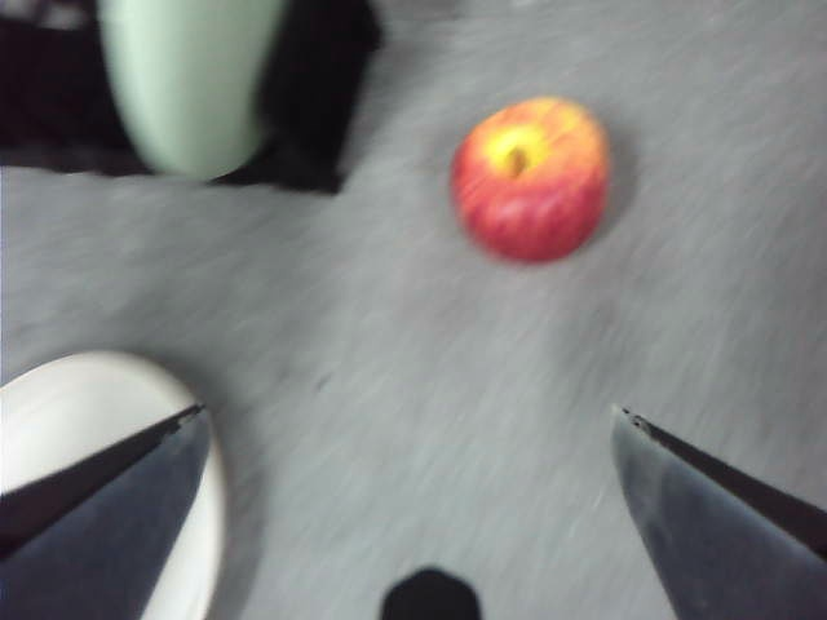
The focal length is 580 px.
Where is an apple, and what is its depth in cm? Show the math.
Position in the image: (530, 173)
Edge pixels: (529, 100), (529, 261)
Size in pixels = 261 - 100 = 161 px
True size: about 7.4 cm
Depth = focal length * true size / size in pixels = 580 * 7.4 / 161 = 26.7 cm
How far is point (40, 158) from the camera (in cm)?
40.5
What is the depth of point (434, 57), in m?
0.365
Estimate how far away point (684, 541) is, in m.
0.106
